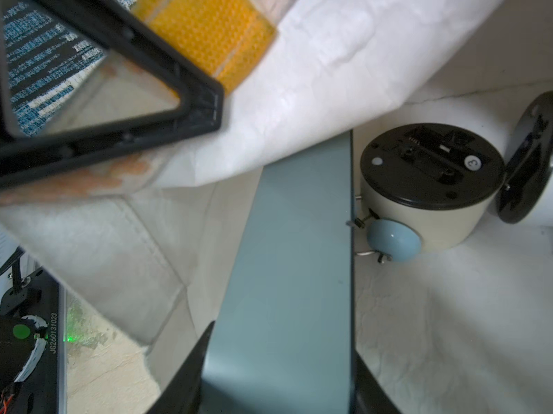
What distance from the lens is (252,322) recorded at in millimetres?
72

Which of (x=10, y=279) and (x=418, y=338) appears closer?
(x=418, y=338)

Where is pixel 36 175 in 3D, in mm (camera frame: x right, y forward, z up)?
(-63, 60, 8)

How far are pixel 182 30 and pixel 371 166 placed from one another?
0.127 metres

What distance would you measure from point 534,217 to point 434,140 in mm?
71

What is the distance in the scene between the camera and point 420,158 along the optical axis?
0.151m

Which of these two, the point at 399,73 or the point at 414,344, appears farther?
the point at 414,344

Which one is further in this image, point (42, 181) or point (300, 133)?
point (300, 133)

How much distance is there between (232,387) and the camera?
0.210 feet

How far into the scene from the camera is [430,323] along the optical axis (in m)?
0.152

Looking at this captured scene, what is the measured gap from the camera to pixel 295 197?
97 millimetres

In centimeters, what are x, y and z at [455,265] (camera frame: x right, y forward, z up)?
(12.6, 16.6, -3.9)

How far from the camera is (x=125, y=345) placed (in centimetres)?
22.5

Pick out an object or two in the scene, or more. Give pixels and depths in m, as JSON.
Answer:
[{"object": "alarm clock", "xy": [290, 251], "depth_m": 0.085}, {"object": "round cream clock", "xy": [426, 186], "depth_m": 0.140}]

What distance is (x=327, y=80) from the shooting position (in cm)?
8.4

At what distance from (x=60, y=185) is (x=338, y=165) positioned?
10.0cm

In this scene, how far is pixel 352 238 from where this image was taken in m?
0.086
